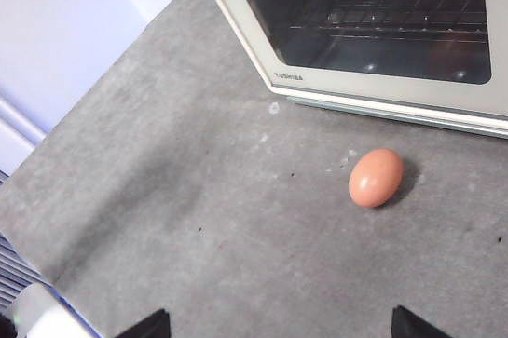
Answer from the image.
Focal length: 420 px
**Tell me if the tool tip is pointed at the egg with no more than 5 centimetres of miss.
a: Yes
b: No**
b

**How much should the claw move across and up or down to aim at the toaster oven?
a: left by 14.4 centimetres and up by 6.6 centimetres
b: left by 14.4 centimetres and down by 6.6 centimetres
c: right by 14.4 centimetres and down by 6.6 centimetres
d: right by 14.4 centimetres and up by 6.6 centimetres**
d

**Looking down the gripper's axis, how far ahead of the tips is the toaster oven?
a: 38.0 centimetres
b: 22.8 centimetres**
b

